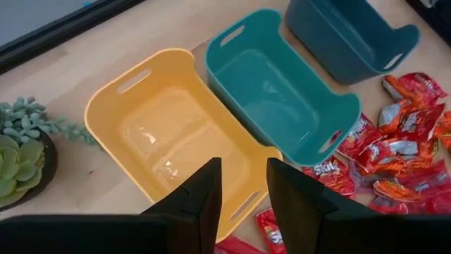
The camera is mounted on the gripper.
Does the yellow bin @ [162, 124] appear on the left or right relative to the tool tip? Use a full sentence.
For alignment with the yellow bin @ [162, 124], the direction of travel is left.

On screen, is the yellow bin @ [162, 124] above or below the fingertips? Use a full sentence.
In the shot, the yellow bin @ [162, 124] is above the fingertips.

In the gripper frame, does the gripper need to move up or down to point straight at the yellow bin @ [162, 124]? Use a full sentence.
In the gripper frame, the vertical direction toward the yellow bin @ [162, 124] is down.

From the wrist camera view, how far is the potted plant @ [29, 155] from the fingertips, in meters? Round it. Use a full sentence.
The gap between the jaw tips and the potted plant @ [29, 155] is about 0.24 meters.

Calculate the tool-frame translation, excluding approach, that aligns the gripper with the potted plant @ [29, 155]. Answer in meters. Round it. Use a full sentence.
The alignment correction needed for the potted plant @ [29, 155] in the gripper's frame is 0.21 meters to the left and 0.05 meters down.

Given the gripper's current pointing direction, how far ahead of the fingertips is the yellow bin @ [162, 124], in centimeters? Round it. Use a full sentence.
The fingertips would draw level with the yellow bin @ [162, 124] after a forward move of 21 centimeters.

